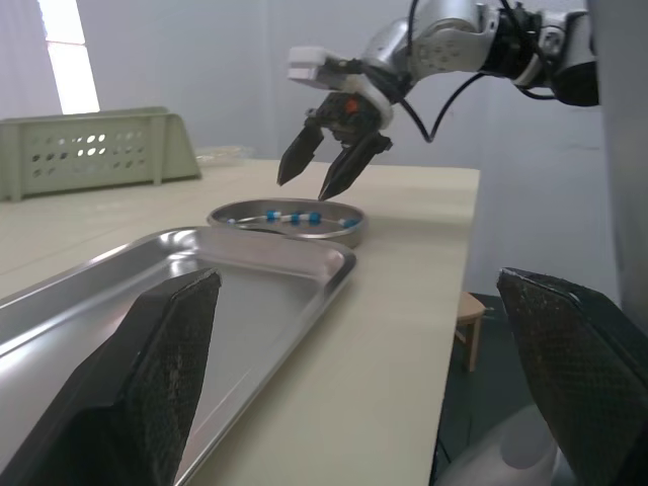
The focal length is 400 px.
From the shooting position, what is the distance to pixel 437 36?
365 mm

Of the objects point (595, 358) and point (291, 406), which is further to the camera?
point (291, 406)

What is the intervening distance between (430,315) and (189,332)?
0.253 metres

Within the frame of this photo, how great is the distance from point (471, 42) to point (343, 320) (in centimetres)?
28.2

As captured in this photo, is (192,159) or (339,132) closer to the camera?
(339,132)

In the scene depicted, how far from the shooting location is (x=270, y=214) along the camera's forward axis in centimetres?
48.3

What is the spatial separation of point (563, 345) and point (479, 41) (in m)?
0.372

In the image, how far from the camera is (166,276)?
0.356 m

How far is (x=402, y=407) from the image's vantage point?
0.717 feet

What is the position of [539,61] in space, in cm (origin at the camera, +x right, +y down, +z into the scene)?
(19.7, -16.9, 36.5)

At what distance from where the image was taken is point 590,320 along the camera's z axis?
68 mm

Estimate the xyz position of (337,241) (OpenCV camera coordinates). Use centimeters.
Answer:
(1.2, -0.2, 38.5)

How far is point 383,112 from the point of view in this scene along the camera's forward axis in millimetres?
382

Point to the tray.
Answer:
(253, 314)

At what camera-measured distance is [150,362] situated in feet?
0.205

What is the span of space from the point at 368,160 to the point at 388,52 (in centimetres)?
10.4

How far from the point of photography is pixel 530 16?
36.5 cm

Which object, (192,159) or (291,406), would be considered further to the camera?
(192,159)
